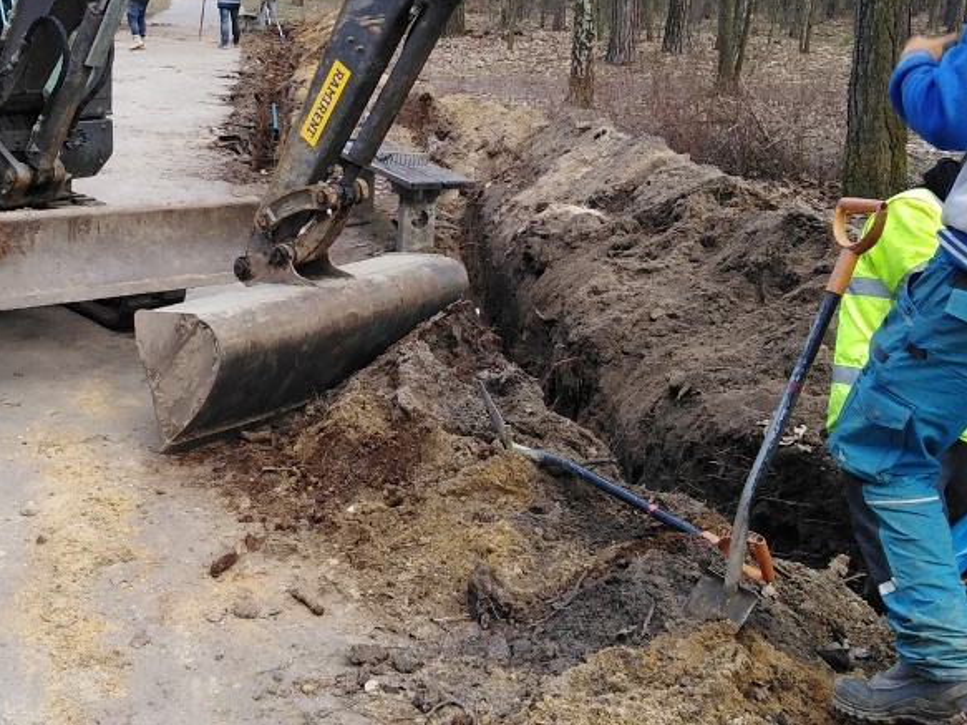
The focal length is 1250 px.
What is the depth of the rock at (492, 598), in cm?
392.2
